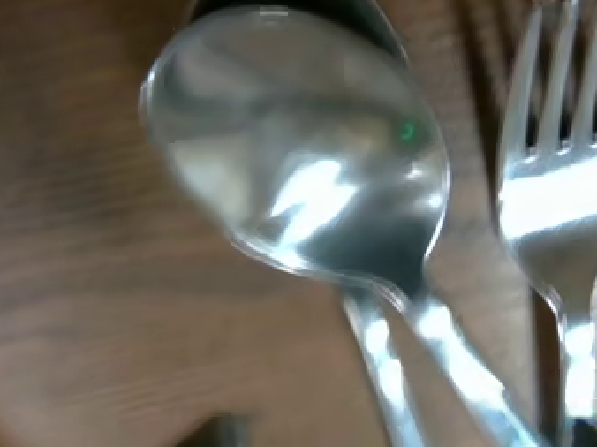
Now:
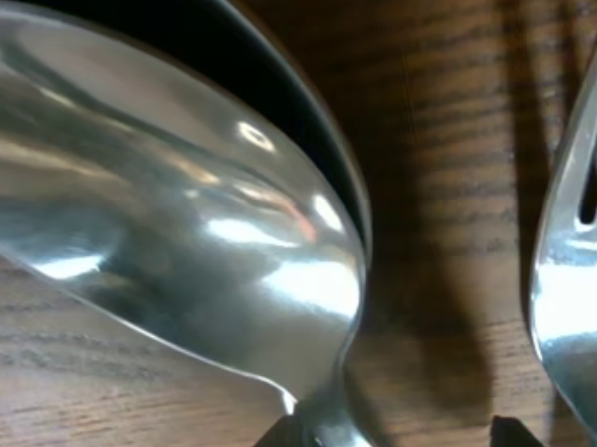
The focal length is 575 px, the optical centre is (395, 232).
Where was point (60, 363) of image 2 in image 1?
[191, 280]
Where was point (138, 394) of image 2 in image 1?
[257, 302]
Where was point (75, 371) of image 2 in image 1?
[203, 286]
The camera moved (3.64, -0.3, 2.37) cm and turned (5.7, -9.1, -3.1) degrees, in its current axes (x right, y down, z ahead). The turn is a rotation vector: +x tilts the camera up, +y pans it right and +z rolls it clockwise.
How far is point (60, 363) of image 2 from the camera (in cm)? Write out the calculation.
In image 1: (191, 280)
Lens distortion: small
Corrected for the turn = (191, 280) rotated by (-5.7, 9.1, 3.1) degrees = (284, 327)
Parallax in x = 284 - 60 = 224 px
Pixels from centre = 284 - 395 = -111 px
Depth = (focal length · move right - pixels from centre · move ahead) / parallax = (575 · 3.64 - (-111) · 2.37) / 224 = (2093 - (-263.07)) / 224 = 2356.07 / 224 = 10.5 cm
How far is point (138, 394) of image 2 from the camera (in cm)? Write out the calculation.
In image 1: (257, 302)
Lens distortion: small
Corrected for the turn = (257, 302) rotated by (-5.7, 9.1, 3.1) degrees = (344, 353)
Parallax in x = 344 - 138 = 206 px
Pixels from centre = 344 - 395 = -51 px
Depth = (focal length · move right - pixels from centre · move ahead) / parallax = (575 · 3.64 - (-51) · 2.37) / 206 = (2093 - (-120.87)) / 206 = 2213.87 / 206 = 10.7 cm
